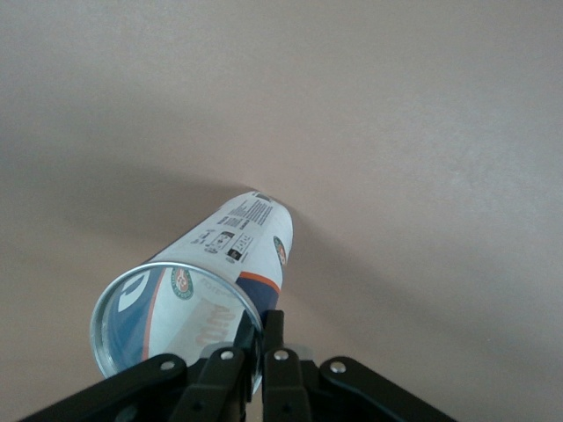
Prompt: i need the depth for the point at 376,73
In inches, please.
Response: 12 inches.

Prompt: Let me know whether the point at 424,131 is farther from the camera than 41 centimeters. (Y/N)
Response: N

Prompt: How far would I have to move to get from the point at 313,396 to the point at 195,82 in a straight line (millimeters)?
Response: Roughly 285 millimeters in a straight line.

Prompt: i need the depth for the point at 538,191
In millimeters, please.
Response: Looks like 323 millimeters.

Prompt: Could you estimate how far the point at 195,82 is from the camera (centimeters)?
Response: Somewhere near 31 centimeters.

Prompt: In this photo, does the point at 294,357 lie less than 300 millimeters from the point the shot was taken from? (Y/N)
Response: Y

